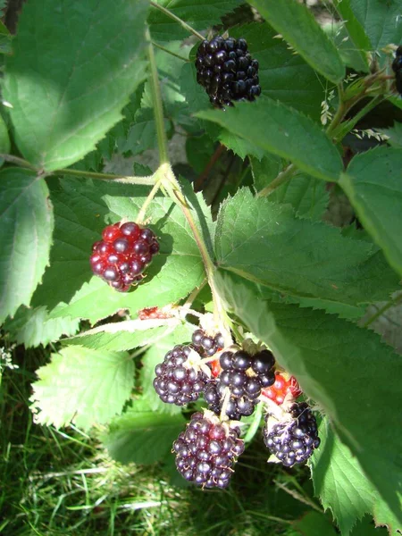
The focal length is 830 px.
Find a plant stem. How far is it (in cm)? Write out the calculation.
Location: (156, 104)
Edge pixels: (147, 29), (163, 163)
Apparent size = sqrt((163 - 147)^2 + (163 - 29)^2) = 135 px
Physical size ≈ 3.8 cm
Distance from the camera = focal length * physical size / apparent size = 830 * 3.8 / 135 = 23.4 cm
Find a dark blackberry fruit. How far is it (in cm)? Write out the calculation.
Location: (207, 451)
Edge pixels: (207, 487), (208, 412)
Apparent size = sqrt((208 - 207)^2 + (487 - 412)^2) = 75 px
Physical size ≈ 2.0 cm
Distance from the camera = focal length * physical size / apparent size = 830 * 2.0 / 75 = 22.1 cm
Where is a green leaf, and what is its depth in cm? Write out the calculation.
Location: (297, 253)
Edge pixels: (217, 222), (392, 290)
Apparent size = sqrt((392 - 217)^2 + (290 - 222)^2) = 188 px
Physical size ≈ 5.4 cm
Distance from the camera = focal length * physical size / apparent size = 830 * 5.4 / 188 = 23.8 cm
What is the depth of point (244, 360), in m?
0.205
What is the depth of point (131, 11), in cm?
21.1
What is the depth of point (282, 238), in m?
0.242
